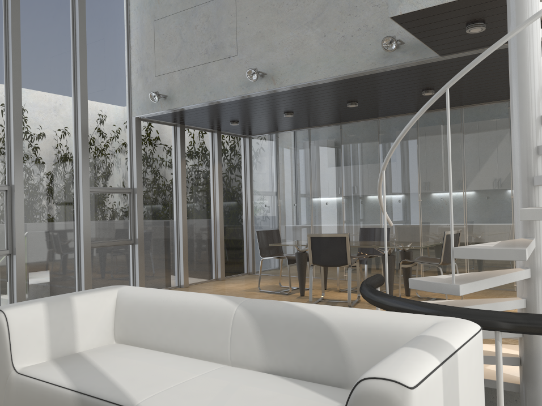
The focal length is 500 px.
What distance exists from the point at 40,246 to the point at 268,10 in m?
4.11

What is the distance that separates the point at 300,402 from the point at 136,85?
635 centimetres

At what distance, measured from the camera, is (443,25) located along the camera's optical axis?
13.3 ft

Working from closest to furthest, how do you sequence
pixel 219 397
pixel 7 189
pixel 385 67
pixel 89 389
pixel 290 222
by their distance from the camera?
pixel 219 397
pixel 89 389
pixel 385 67
pixel 7 189
pixel 290 222

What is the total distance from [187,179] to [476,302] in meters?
6.09

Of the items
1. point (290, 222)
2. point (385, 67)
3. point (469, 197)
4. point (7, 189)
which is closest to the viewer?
point (385, 67)

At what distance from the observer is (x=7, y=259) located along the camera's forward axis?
6079mm

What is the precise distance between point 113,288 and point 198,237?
5181 mm

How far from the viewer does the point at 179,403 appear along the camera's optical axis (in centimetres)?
223

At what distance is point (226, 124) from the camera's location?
334 inches

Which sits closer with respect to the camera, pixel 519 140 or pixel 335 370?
pixel 335 370

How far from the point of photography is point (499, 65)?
5.28 metres

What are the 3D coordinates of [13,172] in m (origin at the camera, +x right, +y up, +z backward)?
(-3.08, 0.37, -6.06)

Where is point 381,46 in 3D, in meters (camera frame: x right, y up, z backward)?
(1.16, 1.64, -5.26)

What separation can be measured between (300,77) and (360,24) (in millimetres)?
903

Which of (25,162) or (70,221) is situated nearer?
(25,162)

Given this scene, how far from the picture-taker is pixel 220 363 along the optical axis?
2.85 metres

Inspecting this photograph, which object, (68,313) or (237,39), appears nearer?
(68,313)

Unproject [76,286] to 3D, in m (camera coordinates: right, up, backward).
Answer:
(-2.62, -1.12, -6.81)

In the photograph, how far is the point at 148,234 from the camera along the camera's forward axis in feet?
25.7

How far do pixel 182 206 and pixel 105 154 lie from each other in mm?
1583

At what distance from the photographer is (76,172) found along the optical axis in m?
6.86

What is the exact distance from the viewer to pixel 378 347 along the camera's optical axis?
230cm
